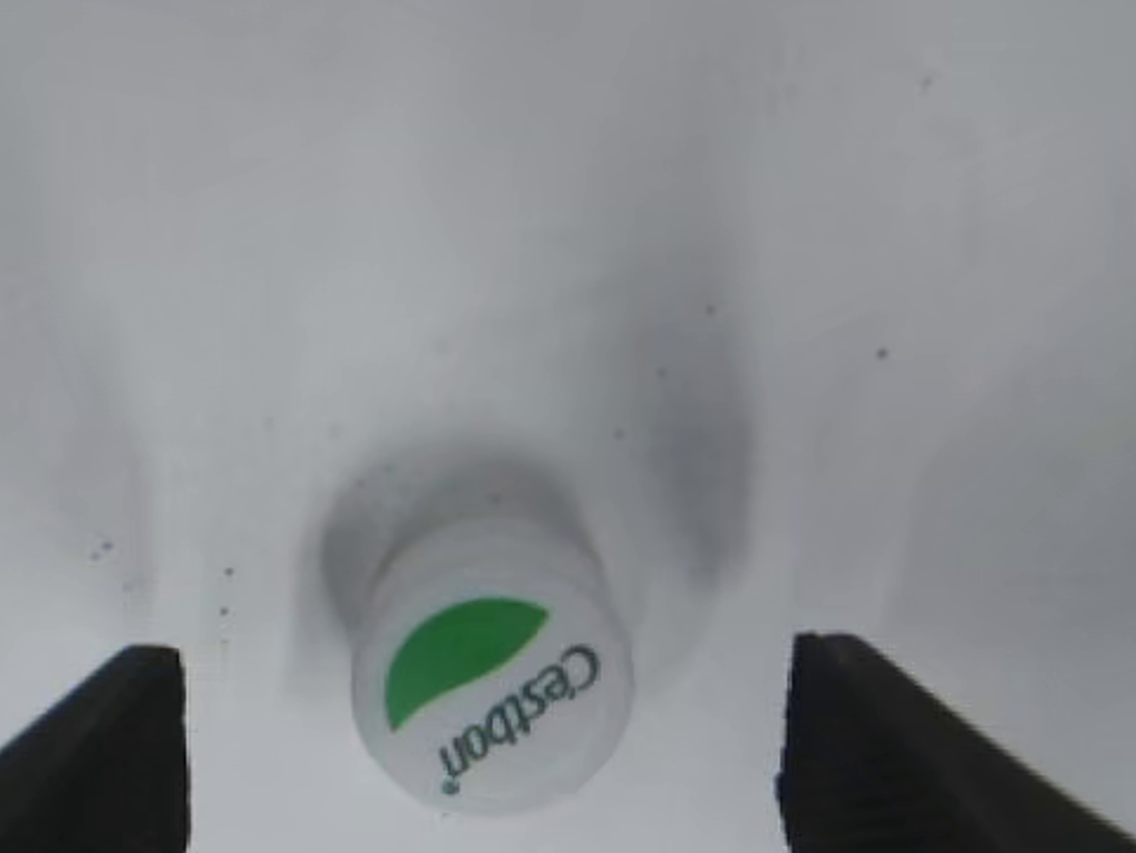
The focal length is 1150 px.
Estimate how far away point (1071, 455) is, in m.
0.127
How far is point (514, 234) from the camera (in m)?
0.117
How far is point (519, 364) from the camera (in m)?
0.122
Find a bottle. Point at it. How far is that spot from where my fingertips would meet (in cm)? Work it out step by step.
Where the fingertips would meet: at (493, 729), depth ~ 12.1 cm
Bottle: at (491, 653), depth ~ 11.9 cm
Ahead = object depth - fingertip depth = 11.9 - 12.1 = -0.2 cm
Right of the fingertips ~ 0.0 cm
Down from the fingertips ~ -0.8 cm
Total distance = sqrt(ahead**2 + right**2 + down**2) = sqrt((-0.2)**2 + 0.0**2 + (-0.8)**2) = 0.8 cm
